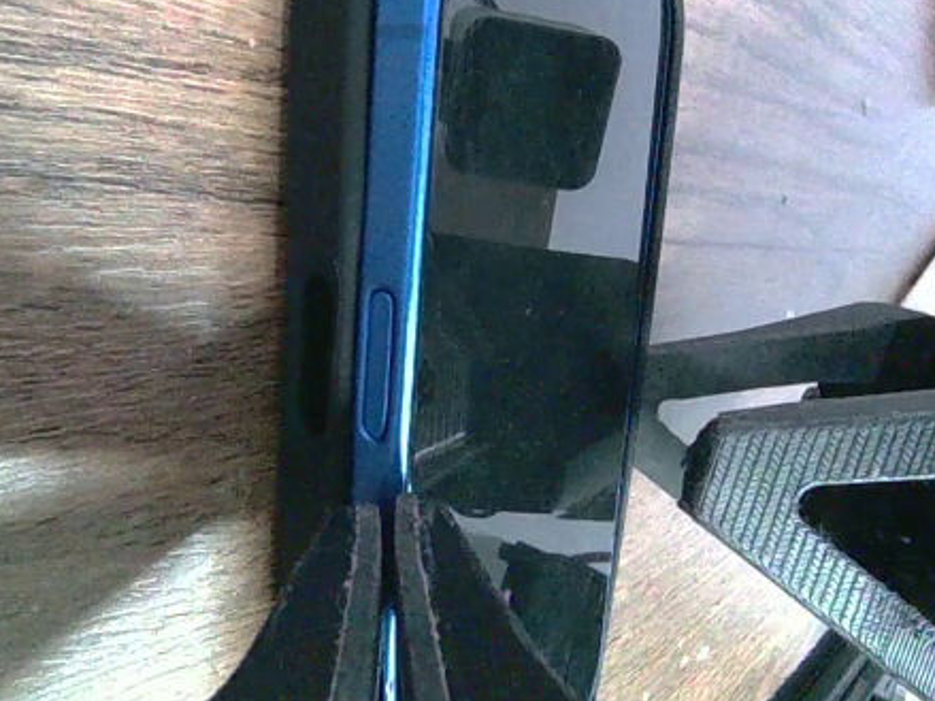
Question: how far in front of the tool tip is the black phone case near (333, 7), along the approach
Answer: 1.9 cm

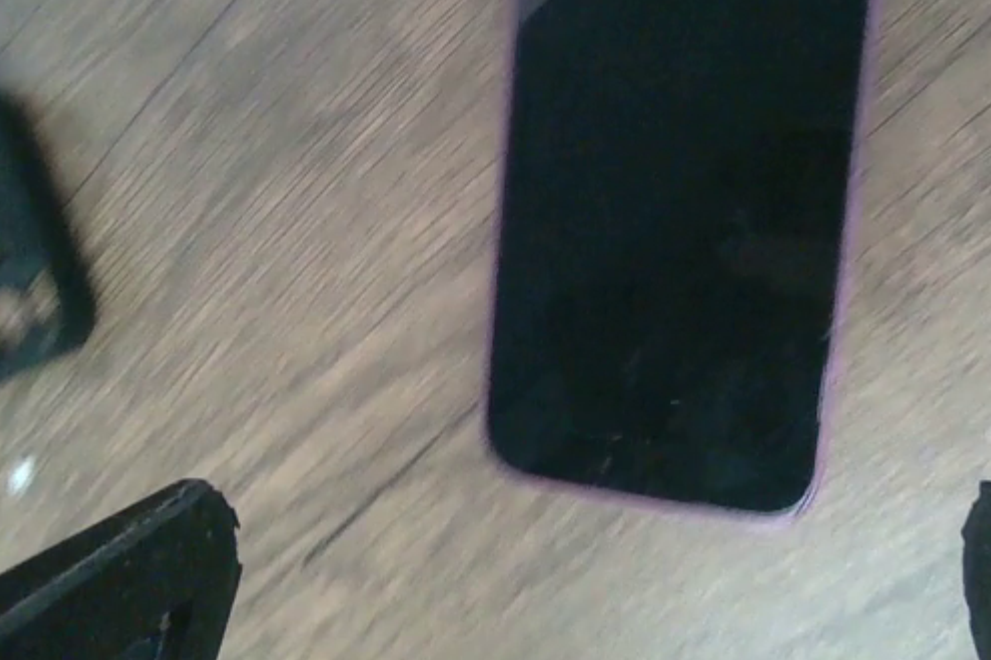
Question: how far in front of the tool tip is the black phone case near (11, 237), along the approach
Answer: 11.1 cm

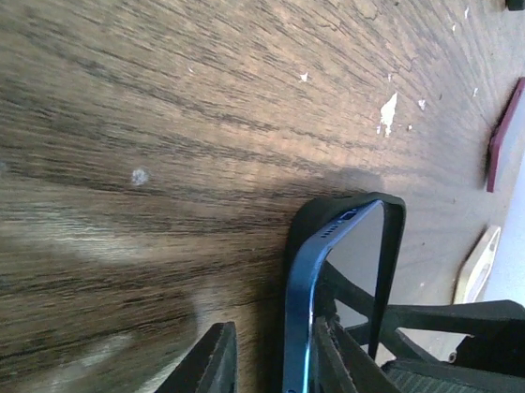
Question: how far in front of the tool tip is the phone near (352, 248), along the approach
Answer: 6.5 cm

